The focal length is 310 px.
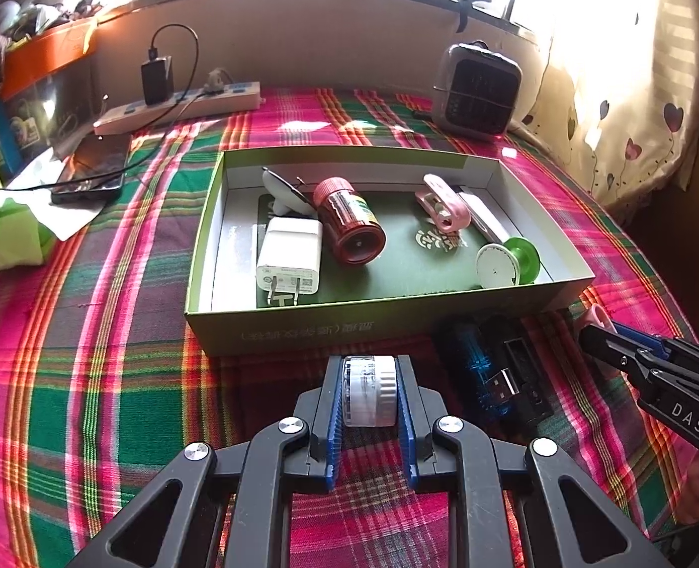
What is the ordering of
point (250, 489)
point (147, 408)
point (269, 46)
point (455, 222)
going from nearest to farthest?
point (250, 489) < point (147, 408) < point (455, 222) < point (269, 46)

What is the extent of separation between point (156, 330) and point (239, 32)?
0.52m

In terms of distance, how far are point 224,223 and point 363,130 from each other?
219 millimetres

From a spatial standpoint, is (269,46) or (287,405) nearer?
(287,405)

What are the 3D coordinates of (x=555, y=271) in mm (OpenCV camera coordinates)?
(158, -10, 200)

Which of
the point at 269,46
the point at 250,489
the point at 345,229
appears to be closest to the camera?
the point at 250,489

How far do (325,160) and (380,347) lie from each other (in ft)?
0.49

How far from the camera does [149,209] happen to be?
0.20m

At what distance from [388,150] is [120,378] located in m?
0.24

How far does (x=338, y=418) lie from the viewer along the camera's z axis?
8.6 cm

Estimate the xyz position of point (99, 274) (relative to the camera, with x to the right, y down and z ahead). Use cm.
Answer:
(-17.1, -0.7, 16.1)

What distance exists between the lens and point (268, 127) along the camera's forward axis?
320 mm

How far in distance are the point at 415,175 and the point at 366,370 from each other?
7.67 inches

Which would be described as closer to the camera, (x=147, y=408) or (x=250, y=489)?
(x=250, y=489)

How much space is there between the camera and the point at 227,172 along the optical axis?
21.4 centimetres

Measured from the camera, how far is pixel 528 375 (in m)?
0.13

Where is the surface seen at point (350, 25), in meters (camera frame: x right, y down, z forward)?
(-0.006, -0.450, 0.403)

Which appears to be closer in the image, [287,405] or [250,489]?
[250,489]

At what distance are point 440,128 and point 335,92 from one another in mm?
196

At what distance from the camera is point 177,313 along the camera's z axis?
0.15 metres

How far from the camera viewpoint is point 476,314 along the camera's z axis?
15.2cm

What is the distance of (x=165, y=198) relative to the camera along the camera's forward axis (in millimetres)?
210

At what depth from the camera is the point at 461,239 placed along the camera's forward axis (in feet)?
0.71
